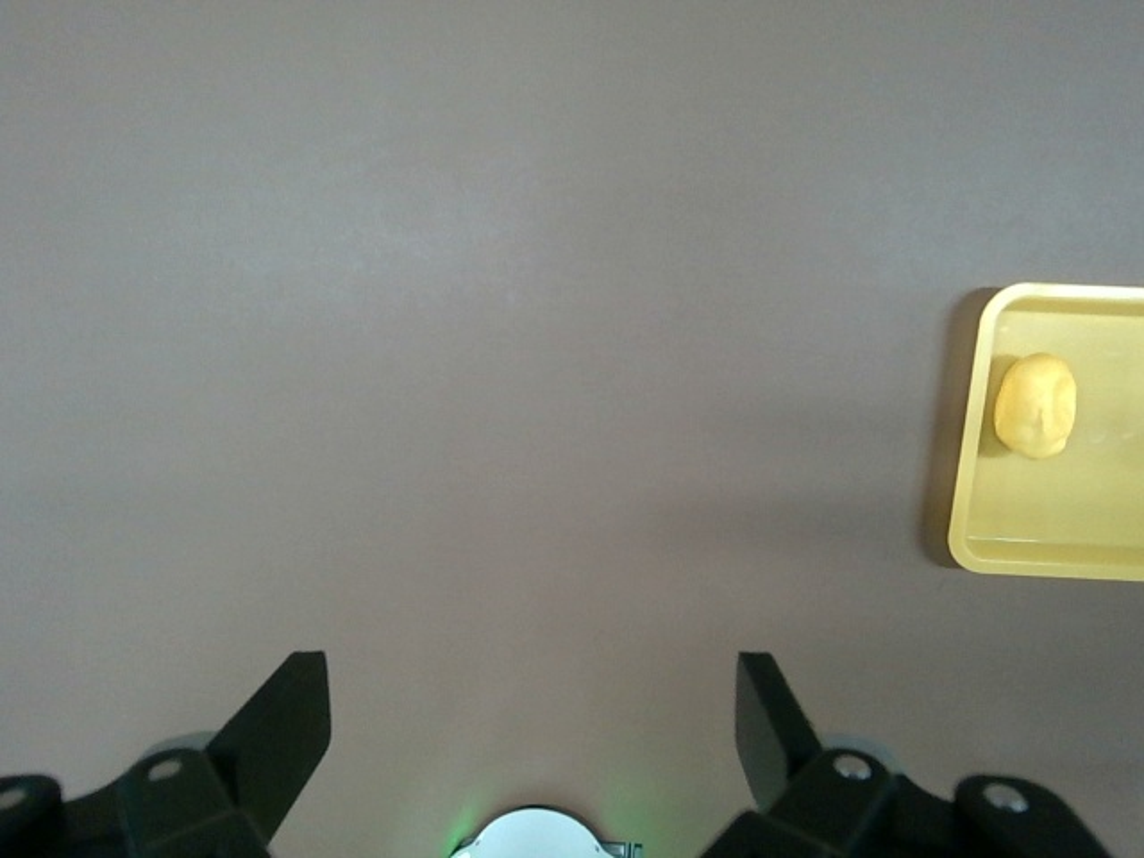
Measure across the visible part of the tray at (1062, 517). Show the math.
True size ≈ 25.7 cm
Edge pixels: (1046, 285), (1046, 574)
Apparent size = 574 − 285 = 289 px
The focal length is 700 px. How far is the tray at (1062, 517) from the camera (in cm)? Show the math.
Depth = focal length × true size ÷ apparent size = 700 × 25.7 ÷ 289 = 62.2 cm
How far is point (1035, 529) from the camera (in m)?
0.63
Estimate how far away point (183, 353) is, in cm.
64.5
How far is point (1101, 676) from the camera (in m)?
0.65
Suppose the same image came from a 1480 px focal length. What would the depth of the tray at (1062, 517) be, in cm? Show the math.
Depth = focal length × true size ÷ apparent size = 1480 × 25.7 ÷ 289 = 131.6 cm
